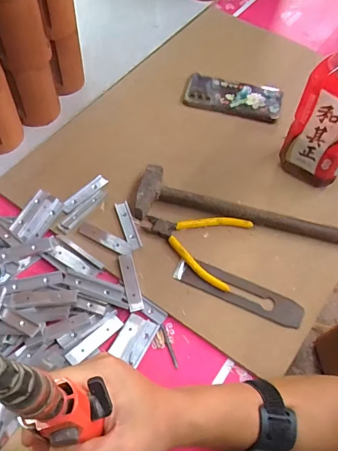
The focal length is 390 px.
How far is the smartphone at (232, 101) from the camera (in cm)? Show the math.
Edge pixels: (184, 89), (281, 108)
Actual span across the line of sight ≈ 17.1 cm
Apparent span = √((281 - 184)² + (108 - 89)²) = 99 px
Distance from the camera = focal length × actual span / apparent span = 390 × 17.1 / 99 = 67.4 cm
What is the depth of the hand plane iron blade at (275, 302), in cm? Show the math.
Edge pixels: (177, 264), (302, 320)
Actual span across the line of sight ≈ 18.0 cm
Apparent span = √((302 - 177)² + (320 - 264)²) = 137 px
Distance from the camera = focal length × actual span / apparent span = 390 × 18.0 / 137 = 51.2 cm
